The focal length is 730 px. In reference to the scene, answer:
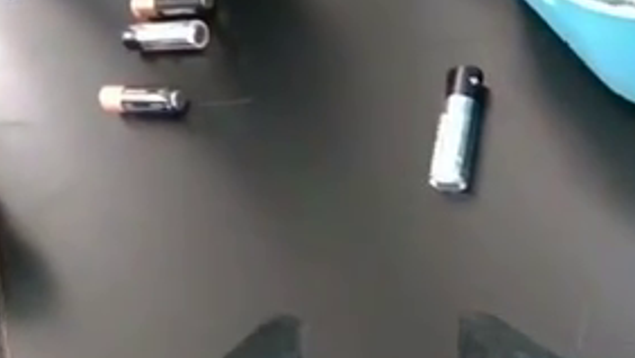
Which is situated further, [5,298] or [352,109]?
[5,298]

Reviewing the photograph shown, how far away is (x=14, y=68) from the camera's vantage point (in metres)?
0.462

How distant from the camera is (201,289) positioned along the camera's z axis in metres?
0.318

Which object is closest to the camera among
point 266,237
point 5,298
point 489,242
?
point 489,242

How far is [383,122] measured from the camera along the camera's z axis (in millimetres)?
311

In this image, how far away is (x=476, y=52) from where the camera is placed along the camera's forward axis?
12.01 inches

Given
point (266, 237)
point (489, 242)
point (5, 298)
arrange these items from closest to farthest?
point (489, 242) → point (266, 237) → point (5, 298)

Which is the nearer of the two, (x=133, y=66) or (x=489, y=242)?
(x=489, y=242)

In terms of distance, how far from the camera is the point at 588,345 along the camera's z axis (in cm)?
23.6

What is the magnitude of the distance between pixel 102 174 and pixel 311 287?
14.7 cm

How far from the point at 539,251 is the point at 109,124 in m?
0.240

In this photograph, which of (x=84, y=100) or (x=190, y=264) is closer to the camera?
(x=190, y=264)

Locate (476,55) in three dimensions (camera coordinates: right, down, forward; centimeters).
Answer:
(6.4, -5.0, 30.5)

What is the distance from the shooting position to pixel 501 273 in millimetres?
260

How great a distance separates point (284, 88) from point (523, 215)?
132 millimetres

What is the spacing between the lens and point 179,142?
363 millimetres

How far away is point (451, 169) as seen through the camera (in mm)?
276

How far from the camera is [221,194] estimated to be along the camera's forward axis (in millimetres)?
336

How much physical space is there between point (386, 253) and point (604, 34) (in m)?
0.115

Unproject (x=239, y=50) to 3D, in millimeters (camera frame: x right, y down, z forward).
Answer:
(-39, -64, 371)

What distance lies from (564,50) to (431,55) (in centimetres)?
5.5

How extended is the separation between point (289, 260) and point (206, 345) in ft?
0.166

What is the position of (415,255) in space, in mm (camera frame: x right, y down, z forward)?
(37, 29, 278)
